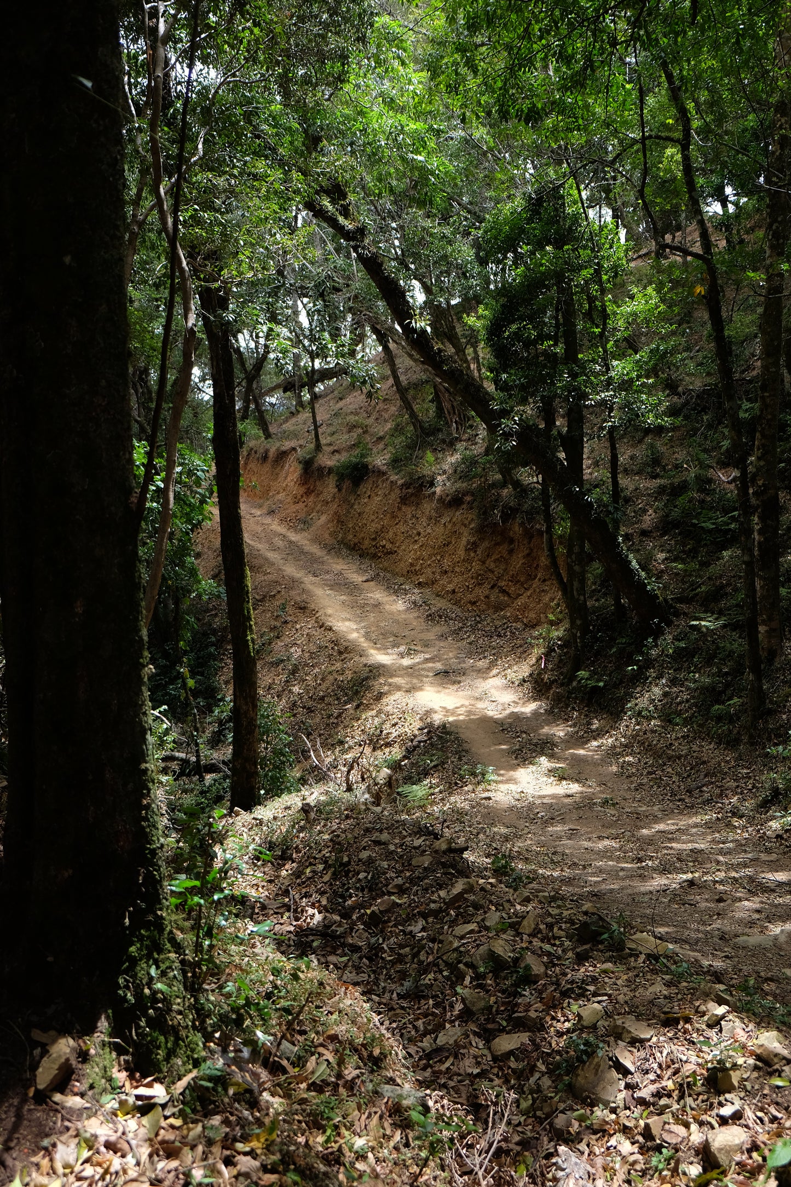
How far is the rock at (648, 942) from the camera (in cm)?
463.3
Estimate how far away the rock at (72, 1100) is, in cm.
250.2
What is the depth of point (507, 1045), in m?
3.852
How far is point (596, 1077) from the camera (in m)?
3.432
